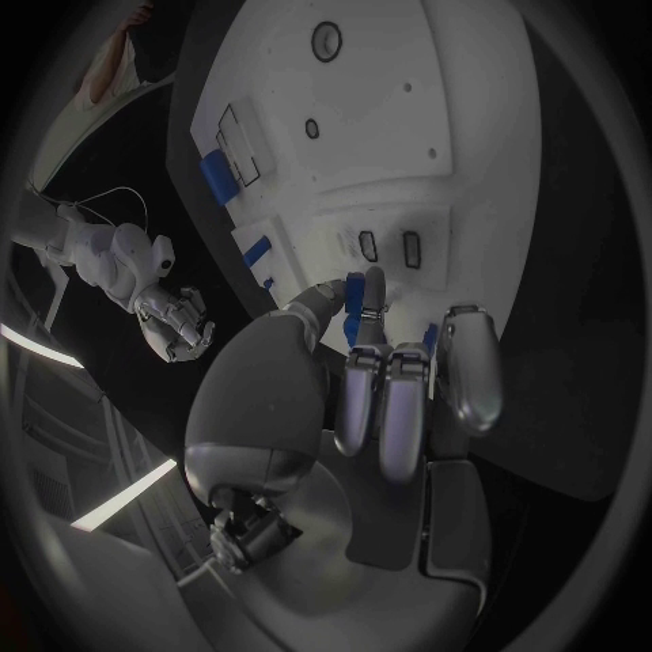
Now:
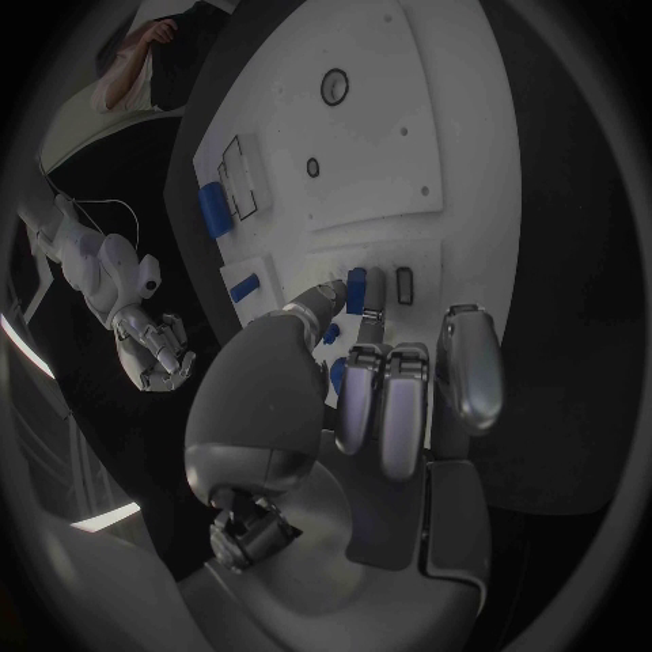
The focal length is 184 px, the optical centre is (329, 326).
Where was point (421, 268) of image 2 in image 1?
[429, 233]
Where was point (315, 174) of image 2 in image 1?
[315, 135]
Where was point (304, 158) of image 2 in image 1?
[302, 120]
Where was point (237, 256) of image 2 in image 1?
[246, 218]
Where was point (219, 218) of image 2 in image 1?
[224, 186]
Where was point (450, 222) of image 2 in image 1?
[460, 187]
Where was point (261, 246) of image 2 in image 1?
[269, 208]
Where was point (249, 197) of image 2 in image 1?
[250, 164]
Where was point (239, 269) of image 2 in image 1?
[250, 231]
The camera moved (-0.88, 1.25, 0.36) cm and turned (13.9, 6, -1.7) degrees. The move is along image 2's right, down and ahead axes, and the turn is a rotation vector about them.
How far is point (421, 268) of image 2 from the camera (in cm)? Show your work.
Same point in image 1: (429, 233)
Lens distortion: too large to triangulate
Depth ~ 11.2 cm
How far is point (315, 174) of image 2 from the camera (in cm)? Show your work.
Same point in image 1: (315, 135)
Lens distortion: too large to triangulate
Depth ~ 12.2 cm
